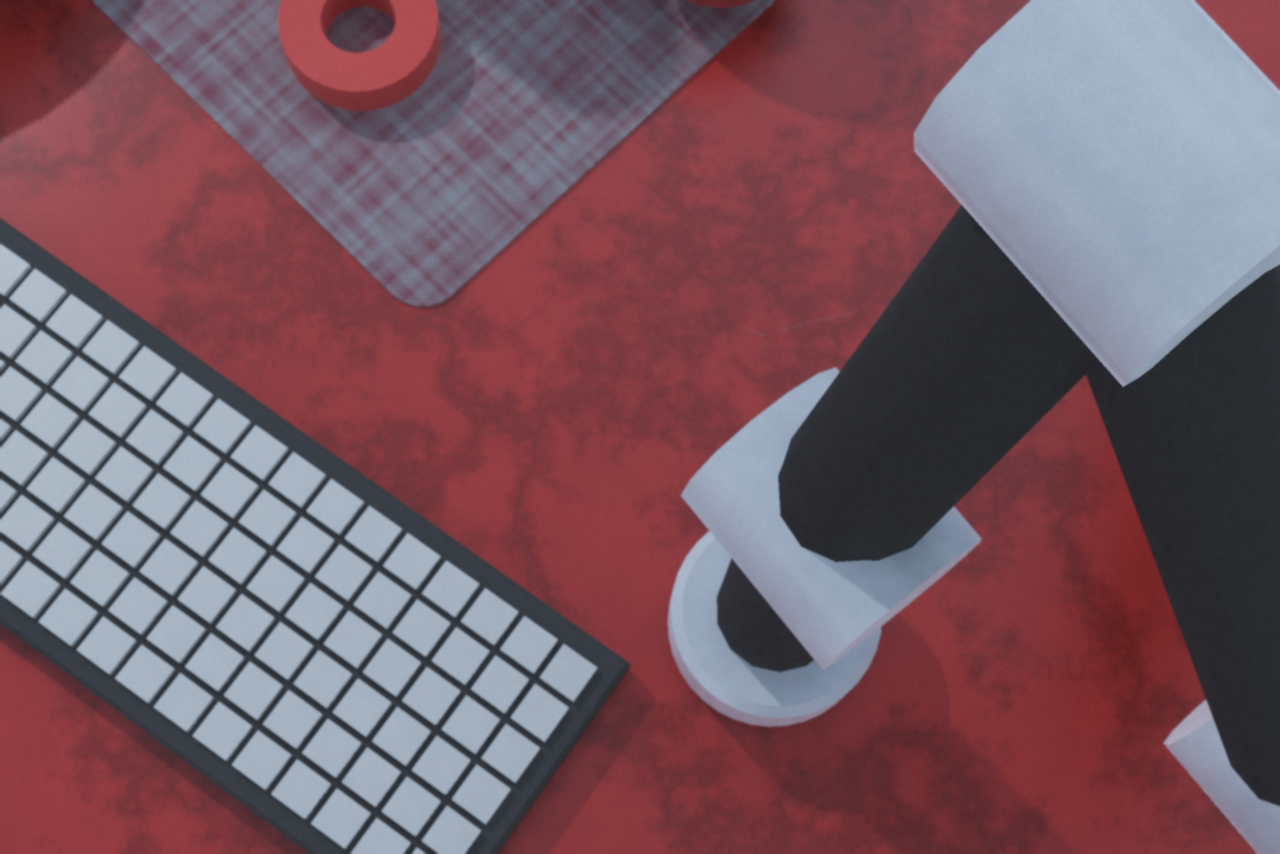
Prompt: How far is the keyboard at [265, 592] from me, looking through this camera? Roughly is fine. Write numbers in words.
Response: Twenty-nine inches

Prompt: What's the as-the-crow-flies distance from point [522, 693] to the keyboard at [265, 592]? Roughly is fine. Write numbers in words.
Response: Four inches

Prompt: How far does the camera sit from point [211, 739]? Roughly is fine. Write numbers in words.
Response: Twenty-nine inches

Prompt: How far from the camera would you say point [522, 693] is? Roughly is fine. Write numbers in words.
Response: Twenty-nine inches

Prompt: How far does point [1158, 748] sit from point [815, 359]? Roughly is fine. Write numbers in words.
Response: Eight inches

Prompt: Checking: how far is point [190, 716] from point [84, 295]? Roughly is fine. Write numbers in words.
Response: Seven inches

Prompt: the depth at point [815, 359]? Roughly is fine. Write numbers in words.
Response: Thirty-one inches

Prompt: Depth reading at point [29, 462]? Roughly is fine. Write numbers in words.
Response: Thirty inches

